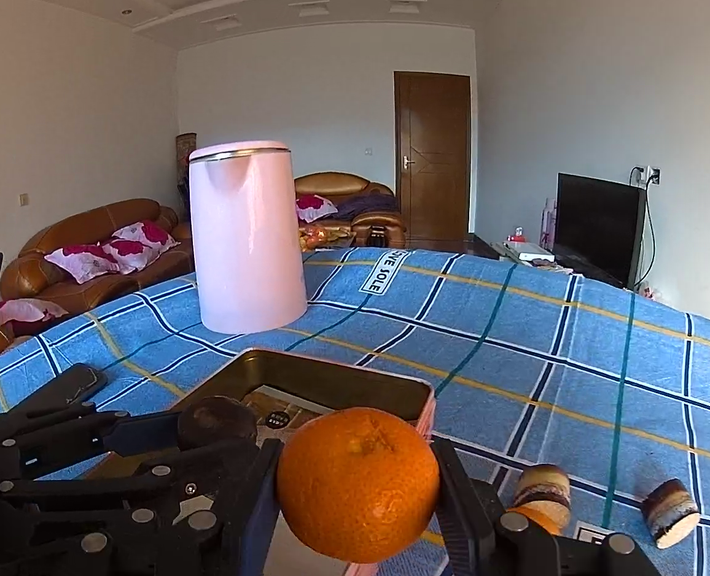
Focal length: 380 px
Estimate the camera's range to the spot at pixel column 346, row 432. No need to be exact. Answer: 0.1 m
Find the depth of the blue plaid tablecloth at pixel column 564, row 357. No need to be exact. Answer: 0.3 m
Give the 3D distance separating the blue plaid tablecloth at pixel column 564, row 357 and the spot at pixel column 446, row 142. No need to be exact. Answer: 4.3 m
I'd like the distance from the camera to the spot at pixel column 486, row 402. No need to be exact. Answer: 0.3 m
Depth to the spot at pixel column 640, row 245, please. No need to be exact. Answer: 1.2 m
